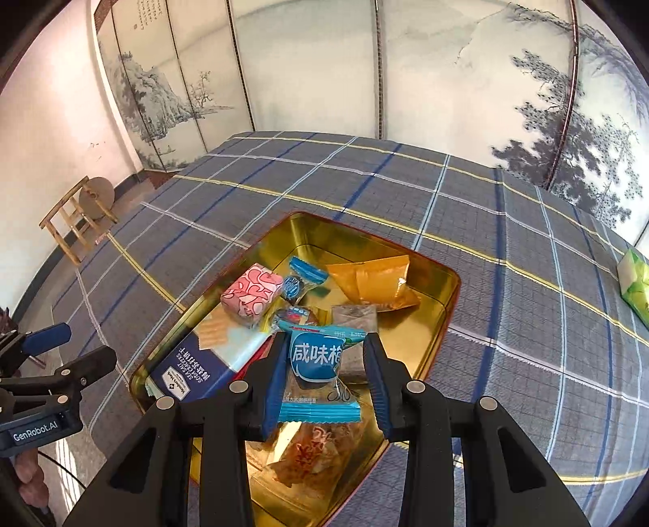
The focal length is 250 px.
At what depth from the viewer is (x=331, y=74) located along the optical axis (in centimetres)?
53.9

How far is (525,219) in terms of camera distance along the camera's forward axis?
0.951ft

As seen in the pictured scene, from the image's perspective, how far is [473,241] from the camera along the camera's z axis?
0.268m

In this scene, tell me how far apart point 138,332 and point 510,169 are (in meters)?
0.814

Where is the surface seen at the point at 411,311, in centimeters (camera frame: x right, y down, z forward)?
(7.9, 3.3, 21.8)

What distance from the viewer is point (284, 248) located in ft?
0.861

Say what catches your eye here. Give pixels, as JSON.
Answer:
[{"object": "tin", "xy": [448, 307]}]

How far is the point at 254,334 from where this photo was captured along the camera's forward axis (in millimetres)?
188

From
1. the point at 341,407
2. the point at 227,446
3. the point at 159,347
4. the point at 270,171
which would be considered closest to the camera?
the point at 227,446

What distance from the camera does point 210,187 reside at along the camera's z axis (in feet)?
1.364

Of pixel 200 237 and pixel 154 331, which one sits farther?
pixel 200 237

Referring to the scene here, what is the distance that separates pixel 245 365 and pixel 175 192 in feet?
1.414

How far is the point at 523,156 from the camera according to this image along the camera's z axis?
423 millimetres

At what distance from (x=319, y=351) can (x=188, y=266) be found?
0.254 meters

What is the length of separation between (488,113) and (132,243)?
80.1 cm

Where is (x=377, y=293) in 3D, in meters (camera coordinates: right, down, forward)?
(0.041, 0.015, 0.198)

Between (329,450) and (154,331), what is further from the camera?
(154,331)

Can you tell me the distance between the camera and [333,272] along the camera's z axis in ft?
0.697
